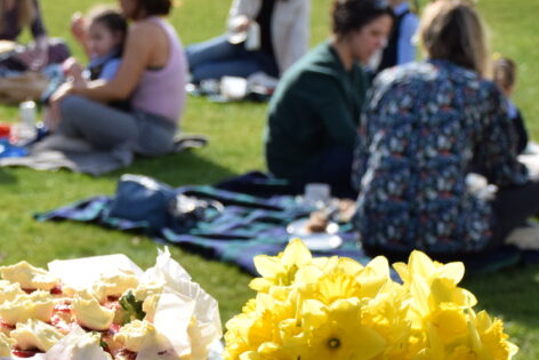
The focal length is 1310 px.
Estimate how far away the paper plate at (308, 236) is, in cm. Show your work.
Edges: (286, 230), (342, 239)
True span: about 26.0 cm
Span in the image = sqrt((342 - 286)^2 + (239 - 230)^2) = 57 px
Depth = focal length * true span / span in the image = 1310 * 26.0 / 57 = 597.5 cm
